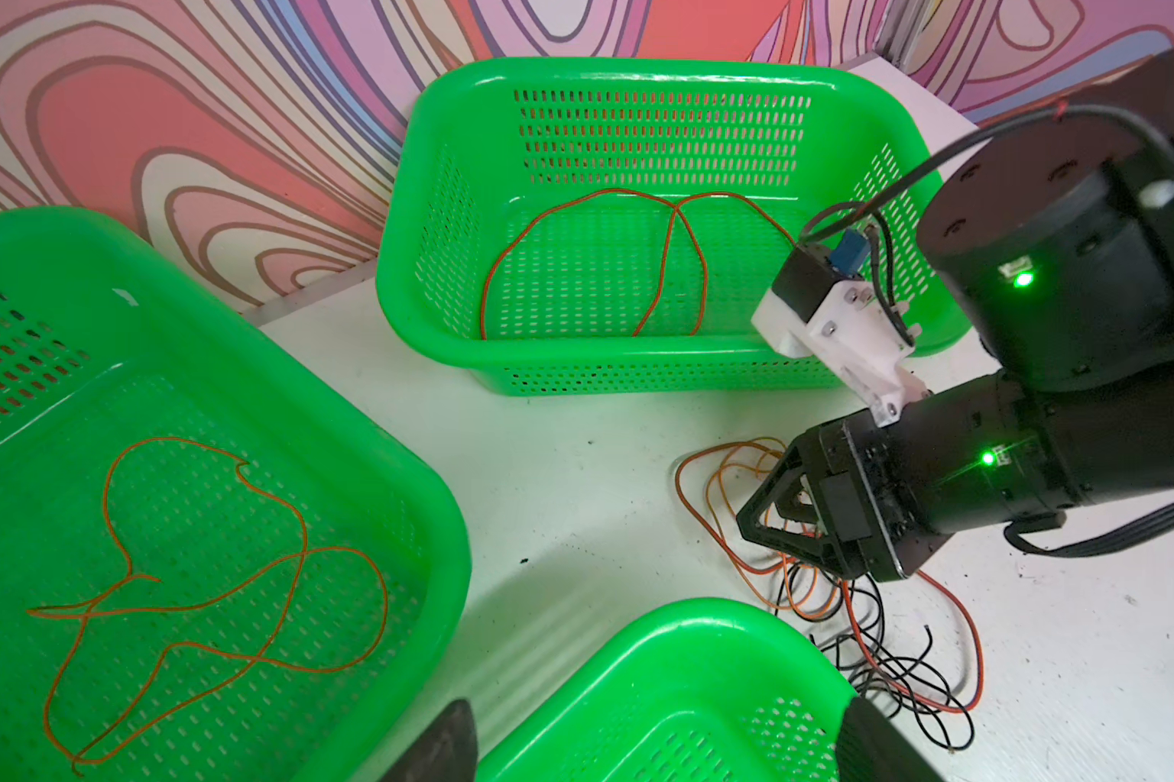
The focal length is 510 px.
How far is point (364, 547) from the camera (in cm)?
31.6
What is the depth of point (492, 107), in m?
0.401
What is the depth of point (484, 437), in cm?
36.3
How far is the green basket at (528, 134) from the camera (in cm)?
39.2
